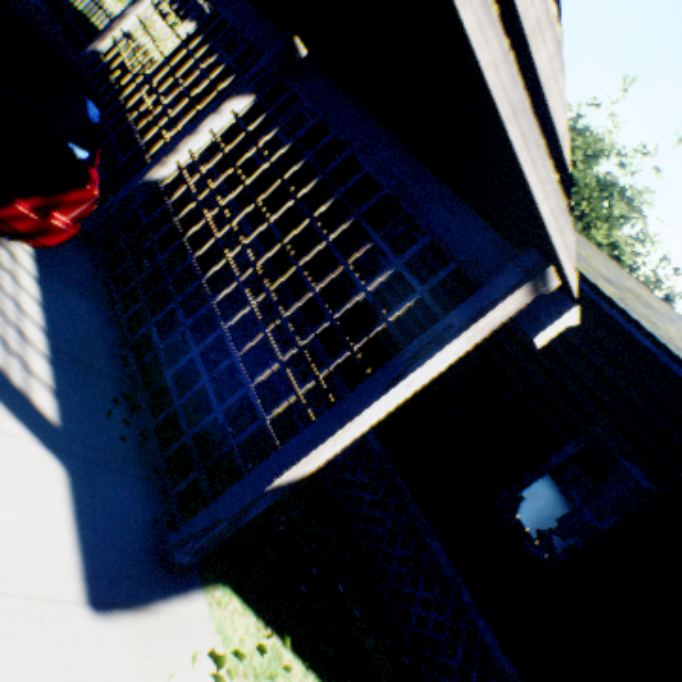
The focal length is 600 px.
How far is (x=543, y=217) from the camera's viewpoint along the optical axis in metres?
3.59

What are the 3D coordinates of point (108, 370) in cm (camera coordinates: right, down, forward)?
(-235, 29, 606)

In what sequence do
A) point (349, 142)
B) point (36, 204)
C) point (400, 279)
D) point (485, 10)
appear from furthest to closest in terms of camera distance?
point (400, 279)
point (349, 142)
point (36, 204)
point (485, 10)

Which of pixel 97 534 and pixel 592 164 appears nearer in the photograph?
pixel 97 534

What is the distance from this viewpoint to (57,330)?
576 centimetres

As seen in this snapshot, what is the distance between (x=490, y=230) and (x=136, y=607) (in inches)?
156

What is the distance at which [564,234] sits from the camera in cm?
378

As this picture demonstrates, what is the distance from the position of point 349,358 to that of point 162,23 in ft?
150

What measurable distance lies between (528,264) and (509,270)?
14cm

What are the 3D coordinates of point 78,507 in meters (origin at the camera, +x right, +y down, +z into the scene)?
(-1.91, 1.21, 4.38)

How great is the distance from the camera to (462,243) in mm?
5168

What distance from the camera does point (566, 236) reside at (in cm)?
381

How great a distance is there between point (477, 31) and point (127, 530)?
415cm

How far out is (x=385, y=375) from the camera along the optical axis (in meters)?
4.49

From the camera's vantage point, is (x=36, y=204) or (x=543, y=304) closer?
(x=543, y=304)

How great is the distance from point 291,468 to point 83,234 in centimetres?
494

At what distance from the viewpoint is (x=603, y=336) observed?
26.0ft

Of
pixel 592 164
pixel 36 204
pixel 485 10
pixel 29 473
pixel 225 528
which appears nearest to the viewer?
pixel 485 10

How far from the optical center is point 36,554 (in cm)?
380

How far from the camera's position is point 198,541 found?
469cm

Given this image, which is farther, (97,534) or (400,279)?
(400,279)

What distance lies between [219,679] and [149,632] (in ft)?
2.14

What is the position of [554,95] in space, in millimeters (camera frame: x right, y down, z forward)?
(1063, -1227, 2991)
